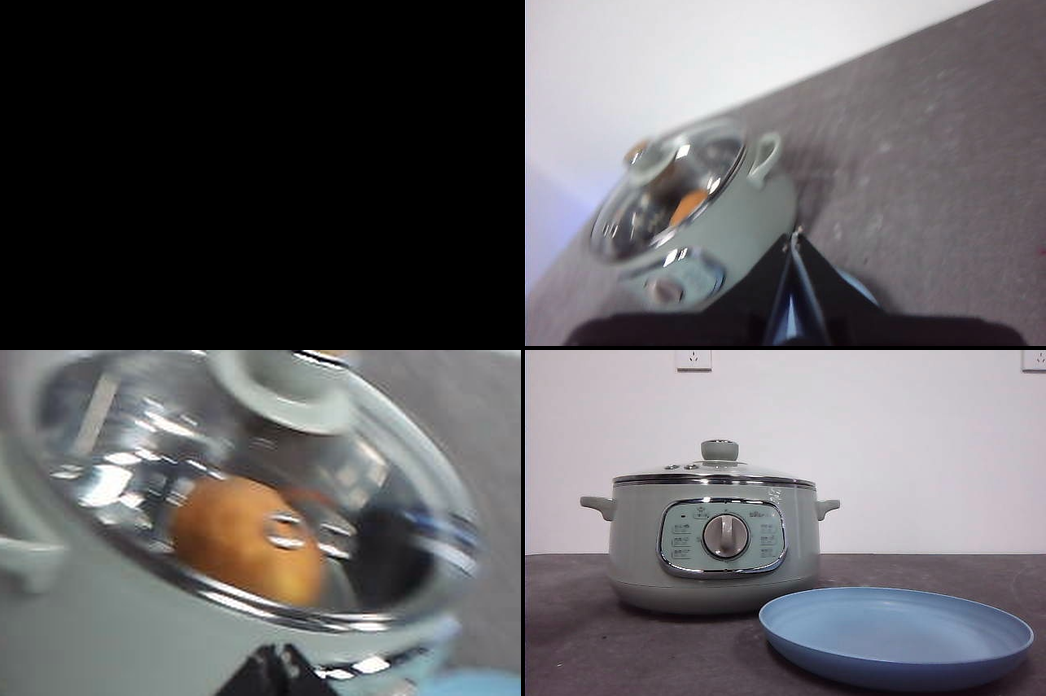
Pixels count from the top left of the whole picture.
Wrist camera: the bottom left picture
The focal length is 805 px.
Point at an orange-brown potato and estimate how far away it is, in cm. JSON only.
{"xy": [248, 542], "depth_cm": 37.4}
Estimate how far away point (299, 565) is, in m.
0.374
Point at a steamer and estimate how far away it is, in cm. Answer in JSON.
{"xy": [139, 616], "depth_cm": 29.3}
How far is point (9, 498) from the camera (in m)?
0.308
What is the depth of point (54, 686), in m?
0.324
